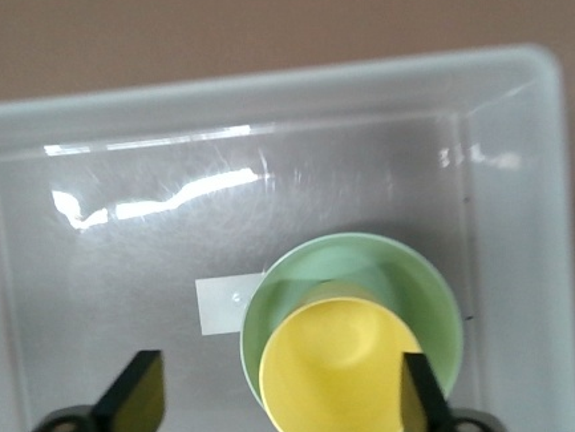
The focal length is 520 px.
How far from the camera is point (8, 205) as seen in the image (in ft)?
1.052

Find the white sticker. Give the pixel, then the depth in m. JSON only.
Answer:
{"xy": [225, 303], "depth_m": 0.323}

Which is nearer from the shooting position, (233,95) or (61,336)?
(233,95)

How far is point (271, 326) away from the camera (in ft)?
0.982

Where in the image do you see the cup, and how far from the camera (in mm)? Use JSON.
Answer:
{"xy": [336, 386], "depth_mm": 300}

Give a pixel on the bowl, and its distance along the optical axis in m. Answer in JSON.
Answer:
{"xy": [341, 266], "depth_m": 0.307}

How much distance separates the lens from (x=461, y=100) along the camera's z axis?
0.296 meters

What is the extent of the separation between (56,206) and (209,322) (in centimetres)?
11.7

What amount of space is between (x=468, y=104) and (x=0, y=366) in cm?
32.6

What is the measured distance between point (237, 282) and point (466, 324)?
0.479ft

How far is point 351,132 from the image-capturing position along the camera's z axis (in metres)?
0.308

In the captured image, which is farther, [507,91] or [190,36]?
[190,36]

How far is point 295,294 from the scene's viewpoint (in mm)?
304

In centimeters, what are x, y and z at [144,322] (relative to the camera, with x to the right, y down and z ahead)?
(-8.9, 6.6, 32.6)

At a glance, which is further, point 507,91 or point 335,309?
point 335,309

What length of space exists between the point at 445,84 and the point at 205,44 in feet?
0.468

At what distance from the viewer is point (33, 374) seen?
33.2 centimetres

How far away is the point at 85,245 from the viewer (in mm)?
322

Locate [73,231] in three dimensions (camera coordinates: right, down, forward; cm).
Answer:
(-13.1, 1.0, 32.2)

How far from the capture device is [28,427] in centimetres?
33.5
